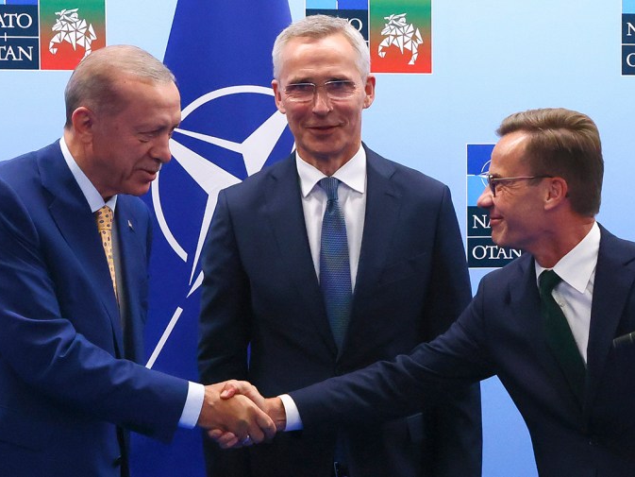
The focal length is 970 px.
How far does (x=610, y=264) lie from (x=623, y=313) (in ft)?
0.37

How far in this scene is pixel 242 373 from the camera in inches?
102

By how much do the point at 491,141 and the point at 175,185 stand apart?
1617 millimetres

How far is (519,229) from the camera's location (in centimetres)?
230

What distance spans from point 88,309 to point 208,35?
1158mm

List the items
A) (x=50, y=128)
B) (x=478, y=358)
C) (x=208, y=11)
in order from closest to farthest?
(x=478, y=358) → (x=208, y=11) → (x=50, y=128)

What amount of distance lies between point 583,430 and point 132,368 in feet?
3.44

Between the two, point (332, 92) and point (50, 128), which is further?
point (50, 128)

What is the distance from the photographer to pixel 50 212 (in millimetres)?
2233

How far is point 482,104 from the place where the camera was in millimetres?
4151

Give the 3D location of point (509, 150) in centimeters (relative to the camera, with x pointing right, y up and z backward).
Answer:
(45, 21, -230)

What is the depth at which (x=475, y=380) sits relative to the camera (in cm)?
253

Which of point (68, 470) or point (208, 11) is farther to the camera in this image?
point (208, 11)

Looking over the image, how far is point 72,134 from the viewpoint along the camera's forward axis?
7.71 ft

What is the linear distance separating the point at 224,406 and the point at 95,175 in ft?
2.14

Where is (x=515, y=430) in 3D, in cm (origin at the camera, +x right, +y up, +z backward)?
(86, -83, -423)

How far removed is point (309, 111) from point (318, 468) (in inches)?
35.5

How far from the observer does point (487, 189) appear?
2.41 m

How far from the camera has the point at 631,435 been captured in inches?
81.4

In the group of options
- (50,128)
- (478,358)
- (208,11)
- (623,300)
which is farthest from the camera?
(50,128)

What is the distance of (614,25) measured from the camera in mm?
4215

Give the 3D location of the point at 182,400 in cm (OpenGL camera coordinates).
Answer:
(-33, -39, -239)

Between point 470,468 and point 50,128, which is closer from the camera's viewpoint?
point 470,468
